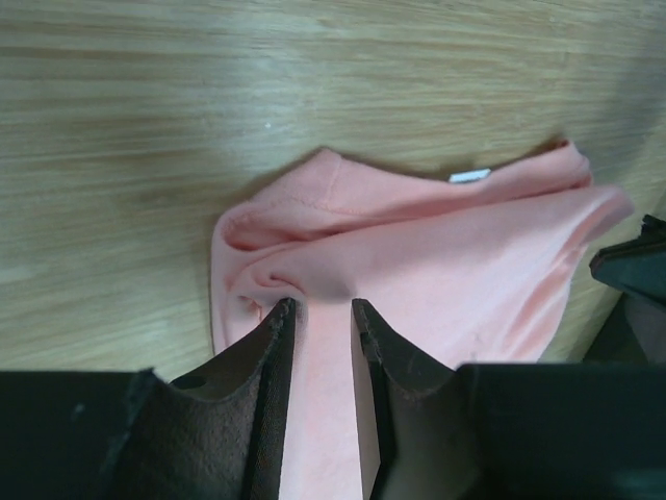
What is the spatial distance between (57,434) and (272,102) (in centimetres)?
11.5

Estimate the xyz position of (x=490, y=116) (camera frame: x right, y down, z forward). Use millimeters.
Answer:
(70, -61, 182)

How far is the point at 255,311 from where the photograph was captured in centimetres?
15.6

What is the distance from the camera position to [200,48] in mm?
109

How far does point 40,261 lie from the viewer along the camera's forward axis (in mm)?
118

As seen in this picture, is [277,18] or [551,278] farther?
[551,278]

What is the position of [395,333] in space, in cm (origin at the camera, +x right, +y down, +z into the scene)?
(1.6, 2.1, 10.5)

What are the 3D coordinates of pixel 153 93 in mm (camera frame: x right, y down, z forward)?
(-49, -43, 109)

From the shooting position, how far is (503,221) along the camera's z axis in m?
0.194

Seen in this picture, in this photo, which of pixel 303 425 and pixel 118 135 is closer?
pixel 118 135

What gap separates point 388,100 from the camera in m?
0.150

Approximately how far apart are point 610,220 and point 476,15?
5.86 inches

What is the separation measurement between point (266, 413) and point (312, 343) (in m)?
0.106

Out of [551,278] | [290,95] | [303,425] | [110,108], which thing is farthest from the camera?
[551,278]

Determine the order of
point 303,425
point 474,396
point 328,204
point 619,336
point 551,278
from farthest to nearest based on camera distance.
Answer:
point 619,336
point 551,278
point 303,425
point 328,204
point 474,396

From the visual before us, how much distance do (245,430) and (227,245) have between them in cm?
9.9

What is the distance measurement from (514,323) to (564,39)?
6.11 inches

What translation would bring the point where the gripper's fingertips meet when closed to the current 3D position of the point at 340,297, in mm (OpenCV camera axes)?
(6, 0, 16)

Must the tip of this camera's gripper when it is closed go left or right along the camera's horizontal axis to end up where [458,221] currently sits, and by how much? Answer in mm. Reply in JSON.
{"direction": "right", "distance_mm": 60}

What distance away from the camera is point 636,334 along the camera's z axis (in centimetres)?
43.5

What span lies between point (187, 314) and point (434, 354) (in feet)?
0.434

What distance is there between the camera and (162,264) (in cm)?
13.8

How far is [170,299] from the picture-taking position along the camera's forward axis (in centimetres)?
14.8

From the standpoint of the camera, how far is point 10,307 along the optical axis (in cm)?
12.0

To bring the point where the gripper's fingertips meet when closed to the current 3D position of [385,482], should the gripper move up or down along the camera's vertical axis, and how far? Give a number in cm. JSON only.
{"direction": "down", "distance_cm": 2.3}

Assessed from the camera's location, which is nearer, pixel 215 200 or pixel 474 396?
pixel 474 396

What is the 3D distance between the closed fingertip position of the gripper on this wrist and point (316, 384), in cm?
6.1
